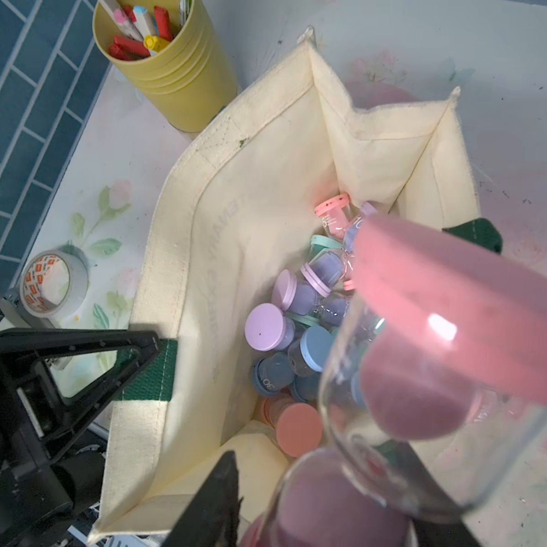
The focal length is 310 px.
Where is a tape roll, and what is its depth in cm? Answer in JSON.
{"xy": [55, 274], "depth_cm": 46.8}
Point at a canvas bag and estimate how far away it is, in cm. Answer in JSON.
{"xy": [289, 149], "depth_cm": 25.3}
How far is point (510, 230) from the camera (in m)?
0.376
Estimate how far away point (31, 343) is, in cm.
15.7
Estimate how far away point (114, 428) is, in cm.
19.8
